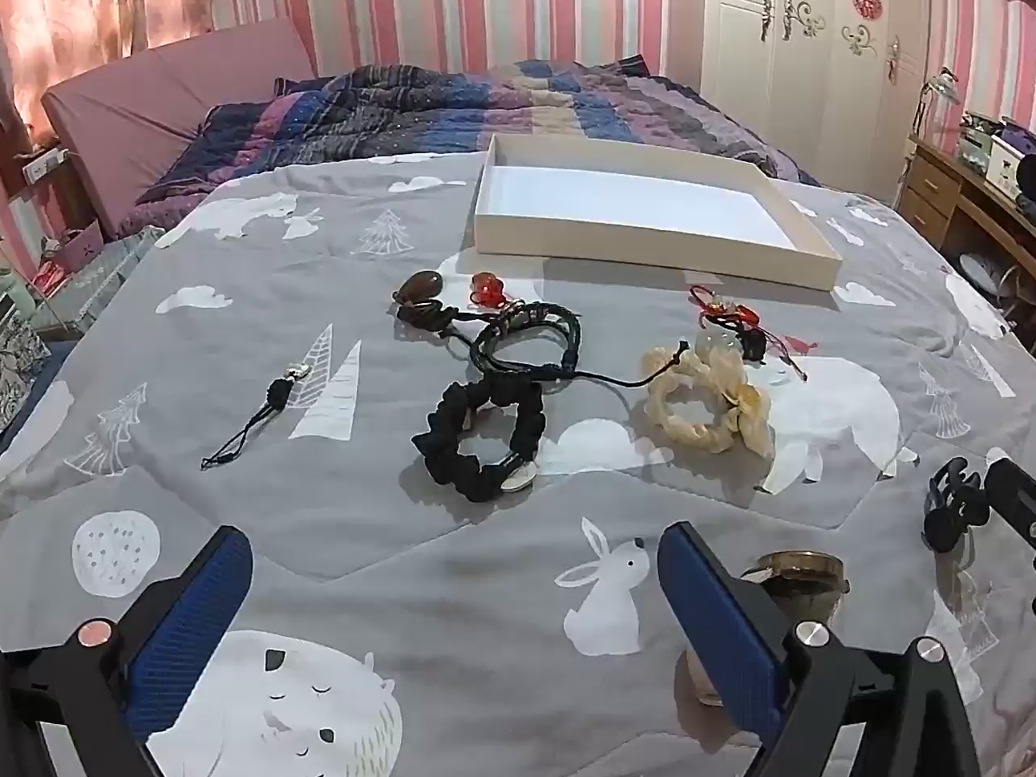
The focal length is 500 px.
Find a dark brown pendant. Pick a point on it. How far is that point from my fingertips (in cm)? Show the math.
Where the fingertips would meet: pixel (450, 521), depth ≈ 13.1 cm
Dark brown pendant: pixel (422, 287), depth ≈ 34.7 cm
Ahead = object depth - fingertip depth = 34.7 - 13.1 = 21.6 cm
Right of the fingertips ≈ -2.0 cm
Down from the fingertips ≈ -10.9 cm
Distance = √(ahead² + right² + down²) = √(21.6² + (-2.0)² + (-10.9)²) = 24.3 cm
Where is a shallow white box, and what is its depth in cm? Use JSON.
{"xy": [552, 196], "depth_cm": 46.4}
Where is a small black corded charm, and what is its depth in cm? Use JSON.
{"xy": [280, 392], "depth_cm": 27.6}
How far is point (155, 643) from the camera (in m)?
0.065
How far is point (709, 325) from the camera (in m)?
0.311
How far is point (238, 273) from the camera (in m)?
0.392
